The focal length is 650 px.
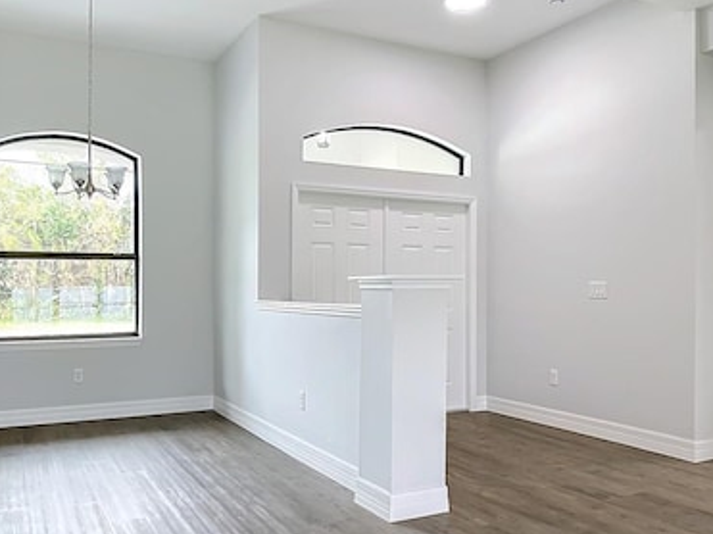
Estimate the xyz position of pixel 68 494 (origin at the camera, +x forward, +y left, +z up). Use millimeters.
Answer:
(3528, 1610, -1272)

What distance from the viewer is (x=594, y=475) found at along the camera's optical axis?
13.1 ft

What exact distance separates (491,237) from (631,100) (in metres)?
1.77

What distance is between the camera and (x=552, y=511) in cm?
332

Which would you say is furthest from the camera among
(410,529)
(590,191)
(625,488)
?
(590,191)

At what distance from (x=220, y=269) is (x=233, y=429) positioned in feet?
4.94

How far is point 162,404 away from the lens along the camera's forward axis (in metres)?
5.80

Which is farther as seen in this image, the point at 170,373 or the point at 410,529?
the point at 170,373

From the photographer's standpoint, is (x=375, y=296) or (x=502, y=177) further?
(x=502, y=177)

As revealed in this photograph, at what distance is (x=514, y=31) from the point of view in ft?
18.2

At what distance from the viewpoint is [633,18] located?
4.89 meters

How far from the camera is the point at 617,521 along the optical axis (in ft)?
10.5

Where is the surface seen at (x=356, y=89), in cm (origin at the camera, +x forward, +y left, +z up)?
(556, 1, 150)

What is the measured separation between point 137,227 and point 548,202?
3599 mm

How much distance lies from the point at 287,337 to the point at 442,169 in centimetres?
249

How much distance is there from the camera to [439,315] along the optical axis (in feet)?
10.9

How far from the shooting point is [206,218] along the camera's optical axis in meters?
6.04

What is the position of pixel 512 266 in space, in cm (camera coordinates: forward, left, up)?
(592, -139, 0)

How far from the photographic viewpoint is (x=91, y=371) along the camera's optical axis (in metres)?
5.55

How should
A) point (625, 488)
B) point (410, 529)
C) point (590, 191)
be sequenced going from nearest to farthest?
point (410, 529), point (625, 488), point (590, 191)

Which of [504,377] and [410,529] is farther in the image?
[504,377]

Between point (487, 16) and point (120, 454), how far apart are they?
14.0 feet

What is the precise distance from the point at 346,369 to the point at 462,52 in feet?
11.7
